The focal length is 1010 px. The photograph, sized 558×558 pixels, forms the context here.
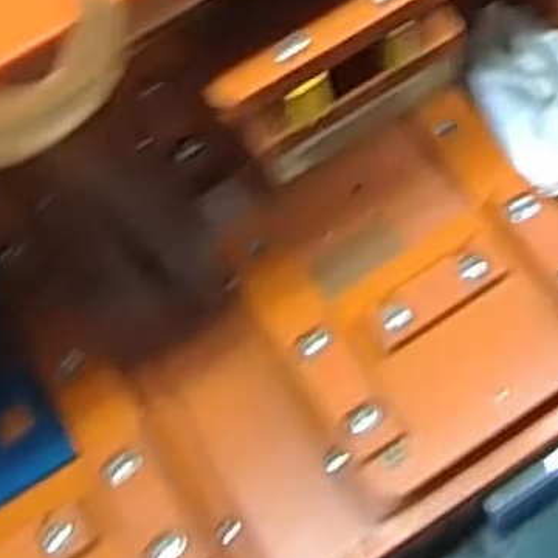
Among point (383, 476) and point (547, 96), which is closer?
point (383, 476)

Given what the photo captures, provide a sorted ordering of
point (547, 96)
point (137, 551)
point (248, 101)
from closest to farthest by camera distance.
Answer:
point (248, 101), point (137, 551), point (547, 96)

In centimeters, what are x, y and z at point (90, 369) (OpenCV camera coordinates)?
(-7.3, 3.5, 41.1)

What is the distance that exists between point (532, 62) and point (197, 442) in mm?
210

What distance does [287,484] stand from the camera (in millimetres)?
413

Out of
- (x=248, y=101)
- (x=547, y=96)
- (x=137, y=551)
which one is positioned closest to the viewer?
(x=248, y=101)

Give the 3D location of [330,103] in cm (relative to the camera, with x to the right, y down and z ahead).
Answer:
(1.4, -4.9, 28.1)

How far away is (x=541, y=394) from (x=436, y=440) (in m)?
0.04

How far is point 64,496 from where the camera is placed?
392 millimetres

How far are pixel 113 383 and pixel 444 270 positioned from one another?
136 millimetres

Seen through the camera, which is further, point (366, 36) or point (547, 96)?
point (547, 96)

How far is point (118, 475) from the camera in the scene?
38.2 centimetres

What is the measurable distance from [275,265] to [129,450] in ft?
0.29

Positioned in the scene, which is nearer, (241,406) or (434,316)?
(434,316)

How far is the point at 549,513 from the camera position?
50.6 centimetres

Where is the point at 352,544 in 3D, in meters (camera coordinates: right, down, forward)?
(0.029, 0.104, 0.403)

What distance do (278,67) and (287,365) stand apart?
0.507ft

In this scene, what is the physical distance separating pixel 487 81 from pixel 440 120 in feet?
0.09

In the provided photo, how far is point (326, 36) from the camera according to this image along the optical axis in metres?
0.26

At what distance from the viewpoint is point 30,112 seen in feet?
0.54

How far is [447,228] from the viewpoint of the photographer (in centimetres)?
39.5

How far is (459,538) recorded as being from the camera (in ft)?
1.69

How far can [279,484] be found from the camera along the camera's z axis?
413 mm
